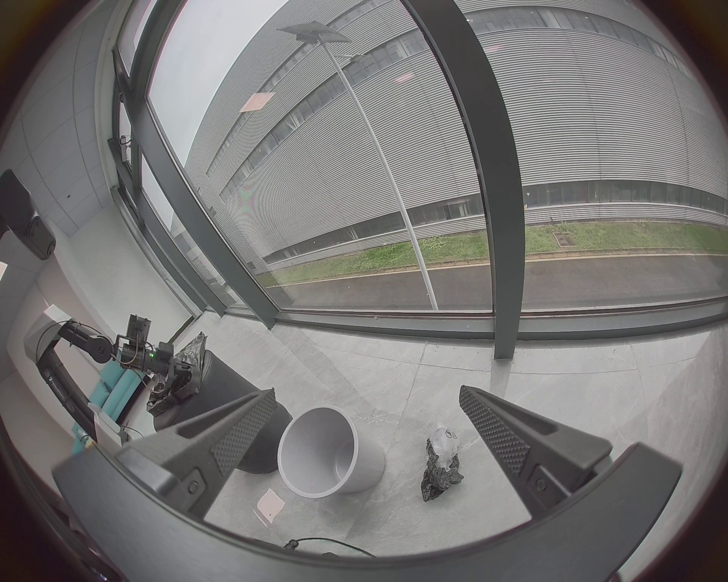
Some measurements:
Find the distance between the spot at pixel x=357, y=398 and the camera. (Unit: cm) 68.6 cm
what depth is the spot at pixel x=399, y=143 at
(Unit: cm) 41.5 cm
Quick one: depth of the spot at pixel x=280, y=417? (Unit: cm) 62.4 cm
Estimate how far from the lens the spot at pixel x=482, y=276 is. (Unit: cm) 56.9 cm
Depth reading at the spot at pixel x=313, y=292? (Unit: cm) 106.4 cm
What is the direct line distance between the spot at pixel x=482, y=276 and the spot at pixel x=280, y=417? (Unit: cm) 86.9 cm
How far do you reckon the spot at pixel x=399, y=143 is from the spot at pixel x=357, y=398? (Unit: cm) 82.9 cm
What's the camera depth reading for the spot at pixel x=364, y=294? (Unit: cm) 88.4 cm
